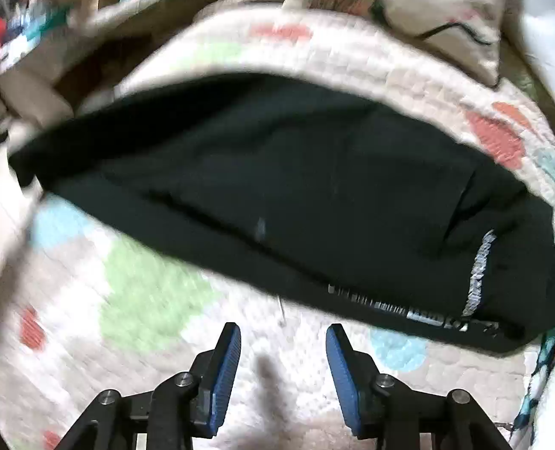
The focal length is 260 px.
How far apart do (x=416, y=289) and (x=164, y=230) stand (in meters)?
0.18

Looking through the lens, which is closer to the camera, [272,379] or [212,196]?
[272,379]

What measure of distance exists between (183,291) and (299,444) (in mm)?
123

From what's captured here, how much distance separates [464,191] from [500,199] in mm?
40

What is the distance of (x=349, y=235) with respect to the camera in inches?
6.69

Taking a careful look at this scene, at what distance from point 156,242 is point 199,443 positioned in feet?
0.46

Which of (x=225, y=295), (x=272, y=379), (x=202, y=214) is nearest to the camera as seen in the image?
(x=272, y=379)

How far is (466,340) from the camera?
5.26 inches

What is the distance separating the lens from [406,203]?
17.5cm

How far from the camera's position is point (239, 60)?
0.918 ft

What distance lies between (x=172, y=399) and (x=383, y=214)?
16.7 cm

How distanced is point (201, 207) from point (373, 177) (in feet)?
0.42

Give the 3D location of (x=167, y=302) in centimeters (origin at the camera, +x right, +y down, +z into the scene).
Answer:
(-7.3, 4.9, 15.6)

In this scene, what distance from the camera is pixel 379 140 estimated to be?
190 millimetres

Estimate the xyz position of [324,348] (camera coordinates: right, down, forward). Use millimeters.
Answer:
(28, 74, 144)

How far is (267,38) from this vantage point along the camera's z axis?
0.997ft

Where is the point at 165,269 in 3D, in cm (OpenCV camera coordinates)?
(-7.8, 2.9, 16.7)

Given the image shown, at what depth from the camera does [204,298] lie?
0.16 m

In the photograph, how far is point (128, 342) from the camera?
0.466 feet

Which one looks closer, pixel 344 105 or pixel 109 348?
pixel 109 348

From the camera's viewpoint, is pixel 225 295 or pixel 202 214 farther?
pixel 202 214

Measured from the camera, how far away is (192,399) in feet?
0.21

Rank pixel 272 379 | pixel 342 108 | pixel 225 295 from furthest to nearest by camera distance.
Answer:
pixel 342 108
pixel 225 295
pixel 272 379
